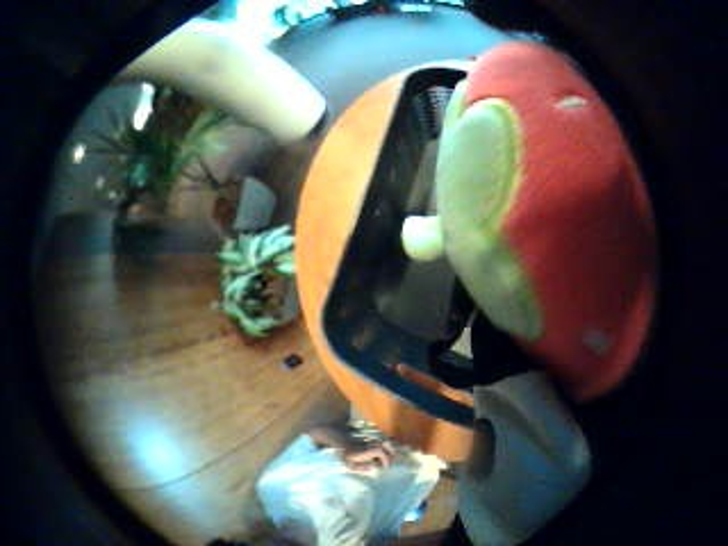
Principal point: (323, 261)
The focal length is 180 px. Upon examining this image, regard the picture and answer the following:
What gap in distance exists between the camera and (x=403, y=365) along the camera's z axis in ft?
0.655

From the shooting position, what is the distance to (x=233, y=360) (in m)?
0.718

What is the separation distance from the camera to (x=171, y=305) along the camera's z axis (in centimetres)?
80.5

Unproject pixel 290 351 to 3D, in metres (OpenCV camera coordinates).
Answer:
(-0.187, 0.514, 0.924)

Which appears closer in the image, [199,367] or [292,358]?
[199,367]

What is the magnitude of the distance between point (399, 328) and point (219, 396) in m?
0.743

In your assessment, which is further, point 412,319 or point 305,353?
point 305,353

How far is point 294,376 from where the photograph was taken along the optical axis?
2.553ft

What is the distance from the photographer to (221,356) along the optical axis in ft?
2.328

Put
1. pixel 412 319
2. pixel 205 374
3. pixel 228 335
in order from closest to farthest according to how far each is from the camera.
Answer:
pixel 412 319
pixel 205 374
pixel 228 335

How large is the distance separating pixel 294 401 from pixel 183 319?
2.364 feet

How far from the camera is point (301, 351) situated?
951 millimetres

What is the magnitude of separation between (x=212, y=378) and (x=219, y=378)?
30 millimetres

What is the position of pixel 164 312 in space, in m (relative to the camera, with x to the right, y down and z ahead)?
(-0.872, 0.286, 0.736)

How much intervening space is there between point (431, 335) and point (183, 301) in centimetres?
122.1

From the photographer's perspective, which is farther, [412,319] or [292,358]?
[292,358]

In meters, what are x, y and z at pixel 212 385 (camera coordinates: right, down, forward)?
(-0.462, 0.523, 0.557)

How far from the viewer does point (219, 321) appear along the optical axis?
2.932ft

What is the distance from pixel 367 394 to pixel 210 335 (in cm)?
84.0

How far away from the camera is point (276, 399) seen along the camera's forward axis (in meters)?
0.631

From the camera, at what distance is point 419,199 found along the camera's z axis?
0.275 m

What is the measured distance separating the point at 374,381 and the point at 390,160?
26.9 cm

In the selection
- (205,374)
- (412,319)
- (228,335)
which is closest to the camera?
(412,319)
